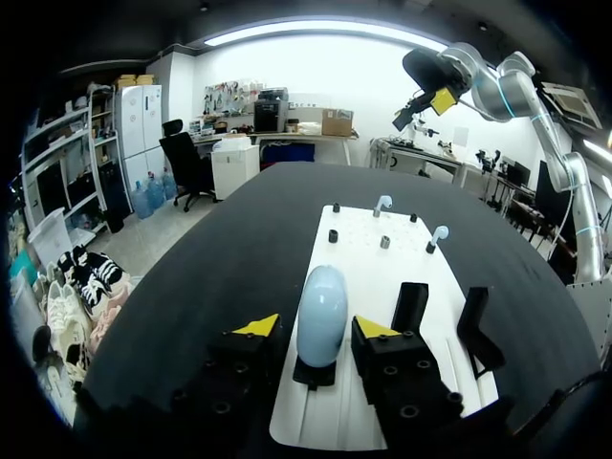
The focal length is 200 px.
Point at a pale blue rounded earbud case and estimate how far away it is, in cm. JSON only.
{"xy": [321, 316], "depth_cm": 8.4}
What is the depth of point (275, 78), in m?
2.264
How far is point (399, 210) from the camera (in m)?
0.341
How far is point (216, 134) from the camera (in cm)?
264.0
